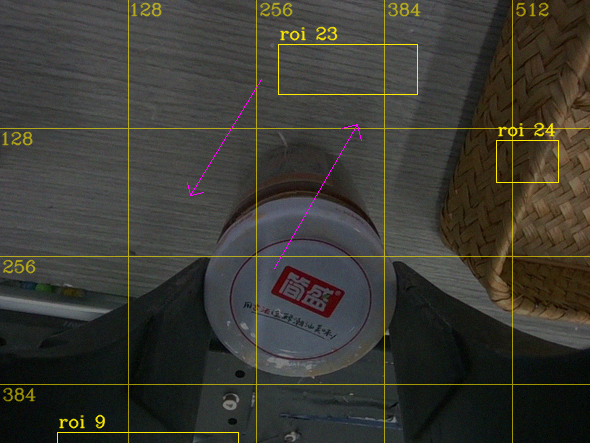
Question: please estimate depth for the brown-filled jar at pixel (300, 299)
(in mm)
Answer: 121

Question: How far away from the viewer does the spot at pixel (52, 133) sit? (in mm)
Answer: 199

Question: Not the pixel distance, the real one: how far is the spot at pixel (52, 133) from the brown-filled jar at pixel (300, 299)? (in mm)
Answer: 160

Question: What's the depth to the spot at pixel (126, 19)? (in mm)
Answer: 180

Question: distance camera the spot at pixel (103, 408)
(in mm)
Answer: 67

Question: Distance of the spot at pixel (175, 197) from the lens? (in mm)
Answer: 211

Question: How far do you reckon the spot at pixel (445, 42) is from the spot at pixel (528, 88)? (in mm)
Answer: 51

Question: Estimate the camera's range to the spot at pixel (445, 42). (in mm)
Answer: 183

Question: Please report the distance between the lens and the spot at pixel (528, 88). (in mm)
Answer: 148

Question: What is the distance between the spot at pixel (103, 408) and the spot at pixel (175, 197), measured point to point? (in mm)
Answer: 154

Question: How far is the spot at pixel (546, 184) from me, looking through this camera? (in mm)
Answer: 207

